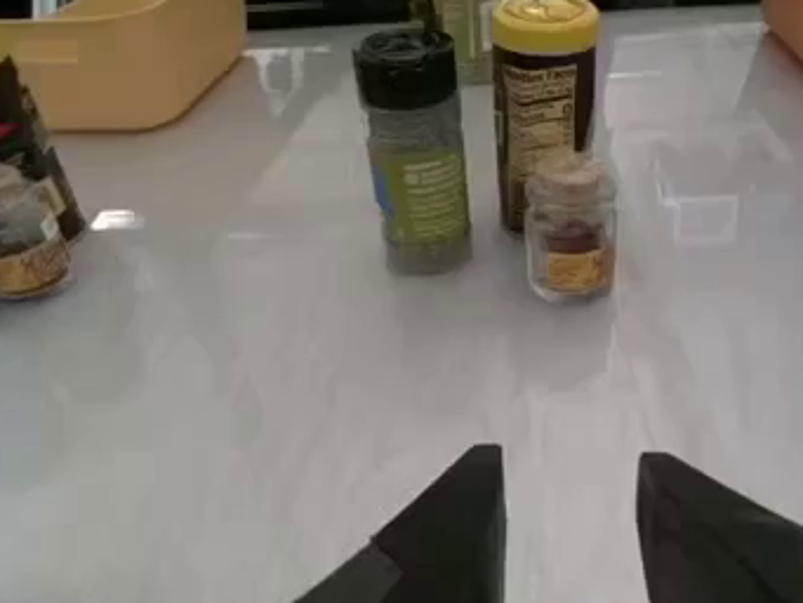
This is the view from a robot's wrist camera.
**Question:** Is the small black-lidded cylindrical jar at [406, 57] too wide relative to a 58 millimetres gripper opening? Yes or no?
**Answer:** No.

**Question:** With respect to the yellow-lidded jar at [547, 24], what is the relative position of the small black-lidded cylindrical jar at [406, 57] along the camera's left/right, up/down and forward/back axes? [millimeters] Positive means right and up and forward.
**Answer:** (-61, -21, -17)

